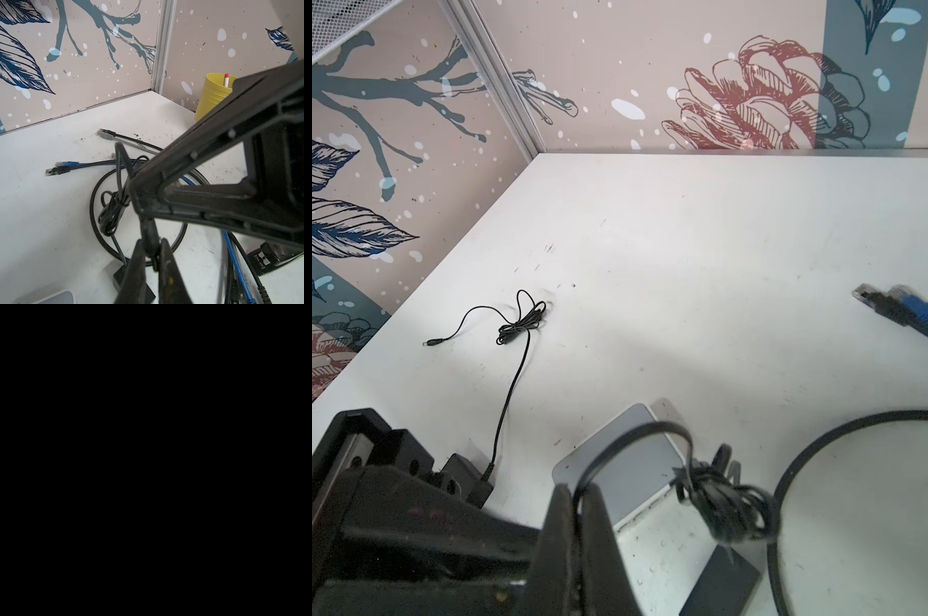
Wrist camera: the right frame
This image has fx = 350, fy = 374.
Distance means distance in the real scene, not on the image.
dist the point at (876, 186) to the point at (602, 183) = 352 millimeters.
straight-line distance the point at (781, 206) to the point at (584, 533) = 415 millimeters.
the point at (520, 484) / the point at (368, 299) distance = 493 millimeters.
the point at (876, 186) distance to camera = 388 millimeters.
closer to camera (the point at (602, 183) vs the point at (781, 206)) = The point at (781, 206).
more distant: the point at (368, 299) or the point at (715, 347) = The point at (368, 299).
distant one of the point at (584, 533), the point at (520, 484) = The point at (520, 484).
